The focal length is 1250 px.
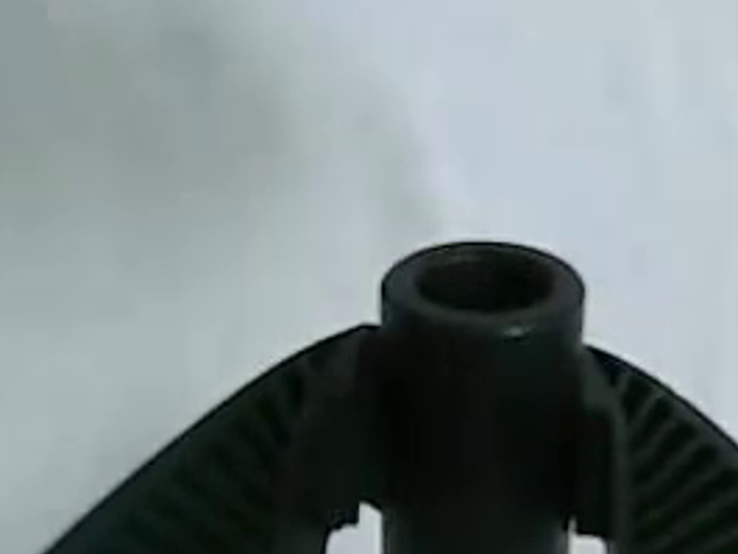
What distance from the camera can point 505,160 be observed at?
7.24 inches

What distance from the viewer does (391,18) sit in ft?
0.597

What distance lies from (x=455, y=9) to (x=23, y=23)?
0.201ft

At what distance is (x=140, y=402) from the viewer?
0.191 metres

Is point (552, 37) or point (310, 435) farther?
point (552, 37)

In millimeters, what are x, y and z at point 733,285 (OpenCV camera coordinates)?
(55, 1, 184)

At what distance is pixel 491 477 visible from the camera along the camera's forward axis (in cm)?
12.1

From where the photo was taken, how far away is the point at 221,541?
101 mm

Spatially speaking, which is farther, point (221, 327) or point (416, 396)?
point (221, 327)

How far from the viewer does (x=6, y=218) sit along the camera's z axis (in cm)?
18.8

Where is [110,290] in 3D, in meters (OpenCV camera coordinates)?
(-0.037, 0.002, 0.189)

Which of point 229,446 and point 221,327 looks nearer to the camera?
point 229,446

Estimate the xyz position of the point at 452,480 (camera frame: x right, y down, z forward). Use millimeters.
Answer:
(8, 19, 121)

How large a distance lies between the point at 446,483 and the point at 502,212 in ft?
0.231

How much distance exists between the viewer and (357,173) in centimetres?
18.5

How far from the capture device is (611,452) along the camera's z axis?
0.371 feet

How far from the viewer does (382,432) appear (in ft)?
0.415

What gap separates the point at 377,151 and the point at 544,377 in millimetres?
74

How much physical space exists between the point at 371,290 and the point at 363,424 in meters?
0.065

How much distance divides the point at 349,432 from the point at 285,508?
0.017m
